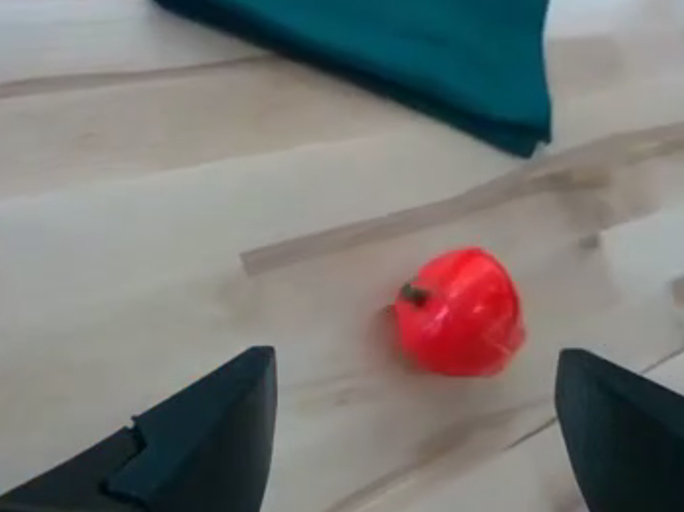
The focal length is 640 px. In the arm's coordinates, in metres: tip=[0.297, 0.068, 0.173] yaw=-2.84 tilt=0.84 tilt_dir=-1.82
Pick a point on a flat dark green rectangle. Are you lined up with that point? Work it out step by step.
Flat dark green rectangle: pixel (356, 4)
Spot straight below the gripper: (173, 439)
Offset right in the picture ~ 0.071 m
Offset up in the picture ~ 0.227 m
Picture right, in the arm's axes = (cos(yaw), sin(yaw)) = (cos(-2.84), sin(-2.84)) = (-0.955, -0.297)
Picture up, in the arm's axes = (-sin(yaw), cos(yaw)) = (0.297, -0.955)
Move = offset right * picture right + offset up * picture up = 0.071 * (-0.955, -0.297) + 0.227 * (0.297, -0.955) = (0.000, -0.238) m
Goal = tip + move = (0.297, 0.068) + (0.000, -0.238) = (0.297, -0.170) m
Length of the move = sqrt(0.000**2 + (-0.238)**2) = 0.238 m
Lined up (within 0.02 m)? 0.238 >= 0.02, so no
